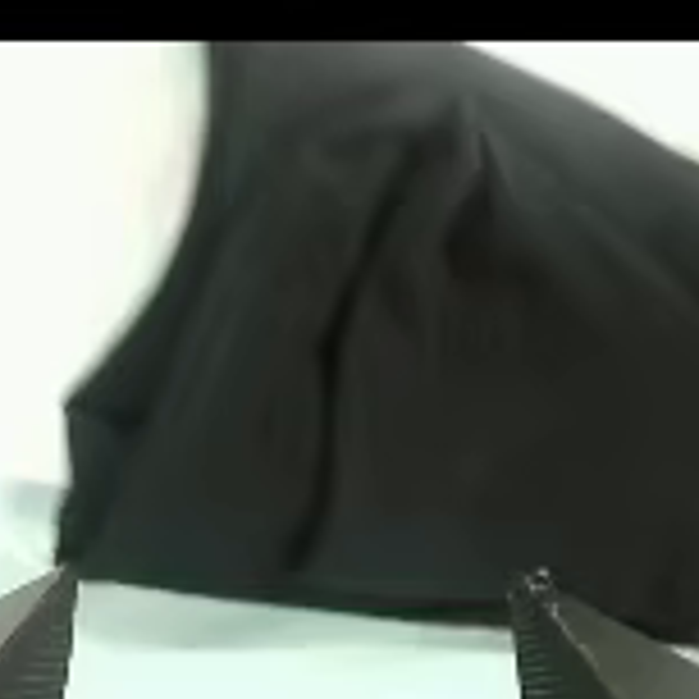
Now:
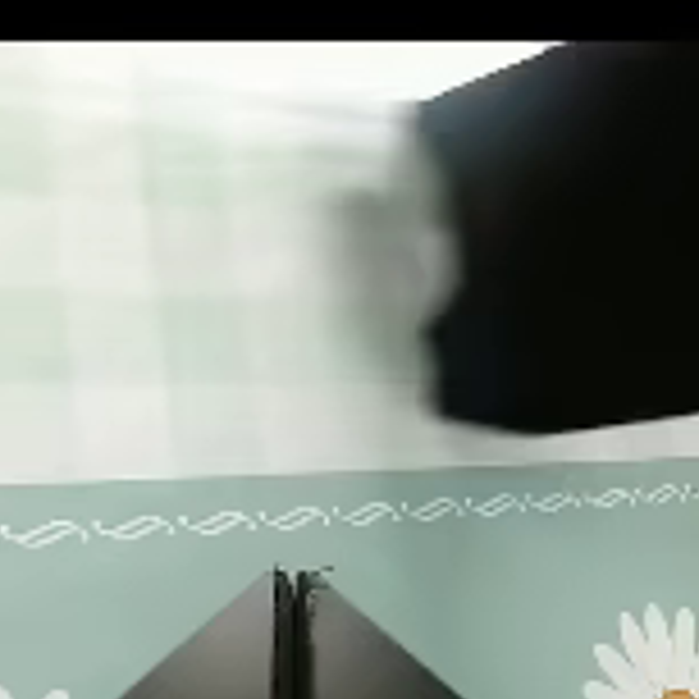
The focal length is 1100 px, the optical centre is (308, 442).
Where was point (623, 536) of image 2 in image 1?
out of view
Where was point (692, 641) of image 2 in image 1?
out of view
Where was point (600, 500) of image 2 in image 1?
out of view
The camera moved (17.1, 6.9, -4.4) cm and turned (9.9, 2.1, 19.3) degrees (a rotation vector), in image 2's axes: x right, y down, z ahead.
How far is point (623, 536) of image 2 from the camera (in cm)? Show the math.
Same point in image 1: out of view, so can't triangulate
Depth by eye ~ 52.6 cm
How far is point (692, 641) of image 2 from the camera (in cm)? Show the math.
Same point in image 1: out of view, so can't triangulate
Depth by eye ~ 52.6 cm
